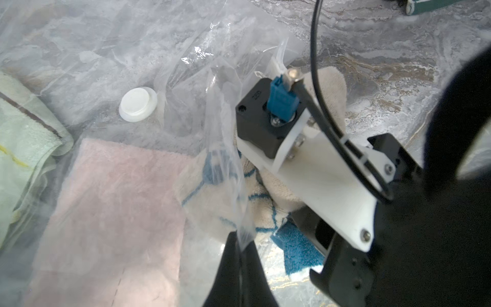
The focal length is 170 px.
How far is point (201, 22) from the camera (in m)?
0.27
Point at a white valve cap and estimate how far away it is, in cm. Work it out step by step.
Pixel: (137, 104)
Opposite edges: (122, 118), (153, 90)
Size in the image = √((153 - 122)² + (118 - 90)²) = 42 px
Actual size ≈ 6.0 cm
Depth = focal length · actual size / size in the image = 170 · 6.0 / 42 = 24.3 cm
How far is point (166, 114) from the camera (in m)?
0.25
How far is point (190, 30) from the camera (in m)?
0.27
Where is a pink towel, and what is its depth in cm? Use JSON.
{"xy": [114, 212], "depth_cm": 23.3}
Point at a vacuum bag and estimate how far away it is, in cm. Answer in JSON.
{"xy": [106, 53], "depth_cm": 27.1}
